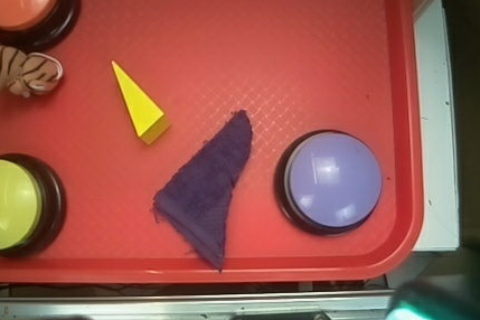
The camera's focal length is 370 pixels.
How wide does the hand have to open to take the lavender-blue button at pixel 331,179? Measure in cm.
The lavender-blue button at pixel 331,179: about 7.6 centimeters.

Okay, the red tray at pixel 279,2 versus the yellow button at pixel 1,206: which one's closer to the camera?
That would be the yellow button.

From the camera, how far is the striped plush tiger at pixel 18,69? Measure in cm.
It's about 27.5 centimeters away.

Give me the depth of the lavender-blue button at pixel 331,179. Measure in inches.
Its depth is about 11.1 inches.

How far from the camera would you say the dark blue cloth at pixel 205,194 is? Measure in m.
I'd say 0.293 meters.

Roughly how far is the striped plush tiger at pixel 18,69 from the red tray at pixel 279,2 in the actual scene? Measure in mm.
About 222 millimeters apart.

